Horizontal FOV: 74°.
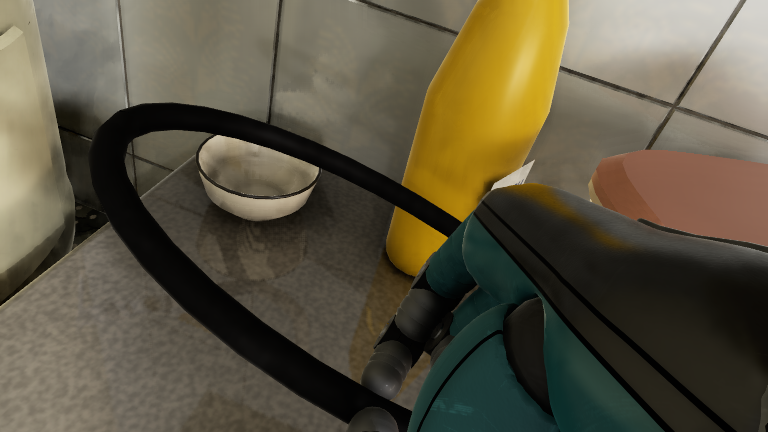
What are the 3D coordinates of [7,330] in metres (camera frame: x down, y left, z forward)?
(0.079, 0.260, 0.355)

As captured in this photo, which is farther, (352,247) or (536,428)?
(352,247)

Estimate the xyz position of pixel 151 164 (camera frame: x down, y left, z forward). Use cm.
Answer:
(-7.2, 32.5, 71.7)

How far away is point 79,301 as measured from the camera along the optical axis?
385mm

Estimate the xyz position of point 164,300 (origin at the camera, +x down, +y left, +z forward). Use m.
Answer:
(0.066, 0.172, 0.403)

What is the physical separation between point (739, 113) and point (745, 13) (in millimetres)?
87

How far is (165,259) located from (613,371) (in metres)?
0.14

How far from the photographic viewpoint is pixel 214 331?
0.512 feet

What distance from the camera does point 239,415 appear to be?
0.35 metres

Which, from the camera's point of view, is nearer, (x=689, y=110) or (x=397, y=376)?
(x=397, y=376)

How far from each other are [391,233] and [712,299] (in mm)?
419

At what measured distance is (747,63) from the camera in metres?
0.43

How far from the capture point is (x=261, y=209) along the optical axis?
0.46m

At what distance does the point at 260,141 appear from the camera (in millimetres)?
251

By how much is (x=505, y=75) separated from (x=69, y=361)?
35.8cm

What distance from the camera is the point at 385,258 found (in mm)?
496

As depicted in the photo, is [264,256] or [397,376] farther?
[264,256]

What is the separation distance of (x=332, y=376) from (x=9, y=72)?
42.5 centimetres

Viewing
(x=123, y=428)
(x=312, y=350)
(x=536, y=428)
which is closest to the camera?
(x=536, y=428)

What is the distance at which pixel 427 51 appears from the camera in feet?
1.68

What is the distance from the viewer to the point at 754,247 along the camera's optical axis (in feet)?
0.24

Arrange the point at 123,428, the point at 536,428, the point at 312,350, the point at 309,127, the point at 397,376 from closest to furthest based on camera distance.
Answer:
the point at 536,428
the point at 397,376
the point at 123,428
the point at 312,350
the point at 309,127

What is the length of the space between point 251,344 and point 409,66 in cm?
42.5
